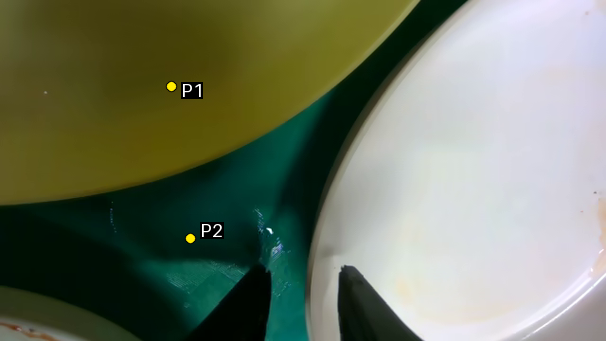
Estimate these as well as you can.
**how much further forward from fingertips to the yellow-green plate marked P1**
0.5 centimeters

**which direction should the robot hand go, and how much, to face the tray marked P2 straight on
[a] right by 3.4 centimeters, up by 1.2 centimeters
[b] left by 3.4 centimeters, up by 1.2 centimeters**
[b] left by 3.4 centimeters, up by 1.2 centimeters

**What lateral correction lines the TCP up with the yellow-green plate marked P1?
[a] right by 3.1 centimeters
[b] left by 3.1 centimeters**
[b] left by 3.1 centimeters

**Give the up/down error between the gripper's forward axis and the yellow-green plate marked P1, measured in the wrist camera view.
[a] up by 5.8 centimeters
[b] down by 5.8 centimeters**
[a] up by 5.8 centimeters

